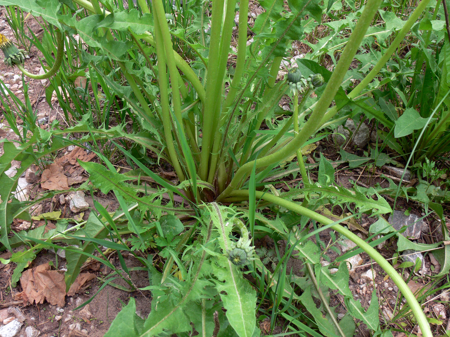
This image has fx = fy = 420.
Does the dead fallen leaf at <42, 286> measure less than 9 centimetres from side to side? (yes/no)
Answer:
yes
Tell me how far it is between the green leaf at <86, 247> and the curved stem at <55, 64>. (Unit: centimeters) A rough figure will do. Write numbers in words.
Answer:
sixteen centimetres
